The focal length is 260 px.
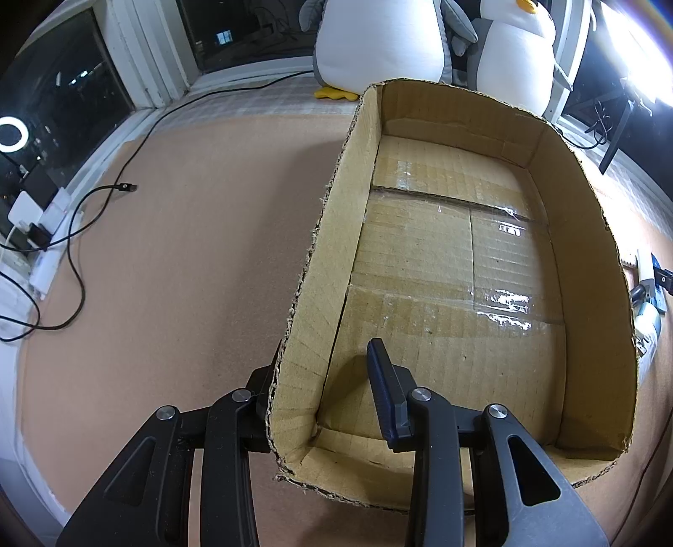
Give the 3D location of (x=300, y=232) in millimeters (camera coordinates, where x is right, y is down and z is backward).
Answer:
(-21, -33, -175)

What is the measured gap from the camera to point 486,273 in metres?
0.145

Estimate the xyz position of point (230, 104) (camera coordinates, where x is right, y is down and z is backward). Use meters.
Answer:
(-0.150, -0.262, -0.301)

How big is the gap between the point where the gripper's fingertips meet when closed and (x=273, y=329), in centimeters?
3.7

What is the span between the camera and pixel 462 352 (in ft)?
0.406

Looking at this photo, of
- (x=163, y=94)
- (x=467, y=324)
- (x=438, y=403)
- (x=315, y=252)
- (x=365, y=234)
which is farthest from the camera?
(x=163, y=94)

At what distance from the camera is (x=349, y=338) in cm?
13.3

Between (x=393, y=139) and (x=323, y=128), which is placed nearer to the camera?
(x=393, y=139)

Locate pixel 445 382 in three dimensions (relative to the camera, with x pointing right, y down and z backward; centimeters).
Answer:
(5.9, 5.3, -11.8)

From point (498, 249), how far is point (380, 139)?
14.2 centimetres

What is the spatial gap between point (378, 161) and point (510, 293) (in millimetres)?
141

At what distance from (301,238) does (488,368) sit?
14.2cm

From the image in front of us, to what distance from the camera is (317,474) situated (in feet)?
0.219

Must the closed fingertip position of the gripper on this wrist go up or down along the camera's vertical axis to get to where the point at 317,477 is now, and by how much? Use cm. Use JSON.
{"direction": "down", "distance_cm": 2.7}

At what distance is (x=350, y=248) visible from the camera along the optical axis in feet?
0.473

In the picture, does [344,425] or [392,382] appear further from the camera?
[344,425]

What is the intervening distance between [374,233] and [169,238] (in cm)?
16.6

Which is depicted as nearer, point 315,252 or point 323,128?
point 315,252

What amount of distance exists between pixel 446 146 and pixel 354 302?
6.94 inches

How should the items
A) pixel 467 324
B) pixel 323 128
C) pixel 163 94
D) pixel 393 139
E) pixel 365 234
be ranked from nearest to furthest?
pixel 467 324
pixel 365 234
pixel 393 139
pixel 323 128
pixel 163 94

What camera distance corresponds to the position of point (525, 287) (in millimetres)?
137

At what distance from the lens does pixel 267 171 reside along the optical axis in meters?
0.208

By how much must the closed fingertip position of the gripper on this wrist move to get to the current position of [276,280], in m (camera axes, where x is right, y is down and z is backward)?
(-0.034, -0.035, -0.029)

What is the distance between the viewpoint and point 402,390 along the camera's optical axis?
0.082 metres

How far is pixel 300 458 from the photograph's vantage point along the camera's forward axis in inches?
3.06

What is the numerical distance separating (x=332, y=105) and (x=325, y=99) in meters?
0.026

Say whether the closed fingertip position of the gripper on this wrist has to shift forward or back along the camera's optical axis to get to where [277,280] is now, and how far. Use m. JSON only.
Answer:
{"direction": "forward", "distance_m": 0.029}
